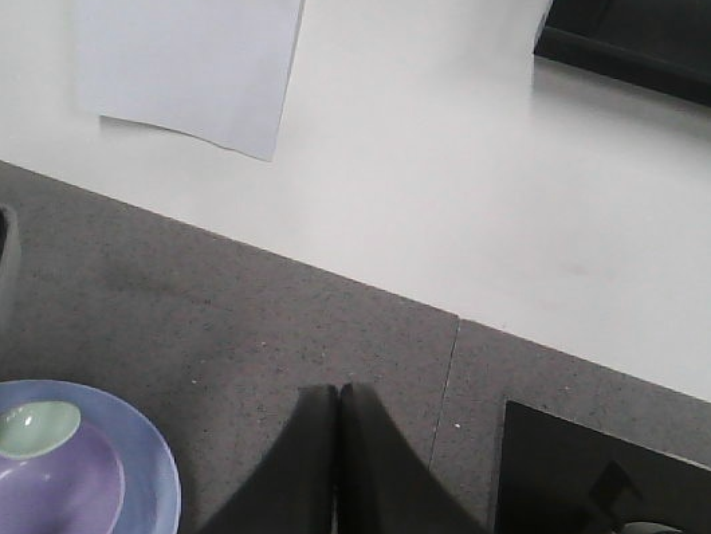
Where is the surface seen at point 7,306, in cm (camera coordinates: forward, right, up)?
(29.5, -15.4, -1.8)

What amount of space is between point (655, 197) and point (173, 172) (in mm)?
491

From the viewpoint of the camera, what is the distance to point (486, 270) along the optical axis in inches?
27.74

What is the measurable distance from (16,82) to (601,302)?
664 millimetres

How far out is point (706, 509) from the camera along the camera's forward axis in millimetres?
592

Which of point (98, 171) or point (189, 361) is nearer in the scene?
point (189, 361)

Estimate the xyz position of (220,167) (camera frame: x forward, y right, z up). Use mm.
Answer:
(719, -146, 108)

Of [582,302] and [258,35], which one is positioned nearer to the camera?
[258,35]

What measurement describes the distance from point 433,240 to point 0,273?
0.477 meters

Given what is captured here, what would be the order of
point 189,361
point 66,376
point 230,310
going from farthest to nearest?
point 230,310
point 189,361
point 66,376

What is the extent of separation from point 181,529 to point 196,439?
0.081m

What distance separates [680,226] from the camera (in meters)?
0.622

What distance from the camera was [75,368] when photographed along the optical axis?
57.9cm

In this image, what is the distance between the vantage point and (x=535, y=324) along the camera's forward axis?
2.382 feet

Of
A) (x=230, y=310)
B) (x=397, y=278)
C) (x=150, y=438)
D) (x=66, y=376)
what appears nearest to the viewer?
(x=150, y=438)

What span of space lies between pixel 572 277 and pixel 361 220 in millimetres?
223

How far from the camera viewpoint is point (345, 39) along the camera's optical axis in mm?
607

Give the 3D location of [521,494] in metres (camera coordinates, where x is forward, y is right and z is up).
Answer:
(0.568, 0.139, -0.192)

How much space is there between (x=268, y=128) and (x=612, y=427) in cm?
45.1

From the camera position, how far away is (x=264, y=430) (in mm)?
569

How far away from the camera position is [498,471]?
0.589 metres

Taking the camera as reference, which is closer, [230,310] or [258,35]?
[258,35]

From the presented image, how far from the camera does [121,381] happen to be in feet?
1.896
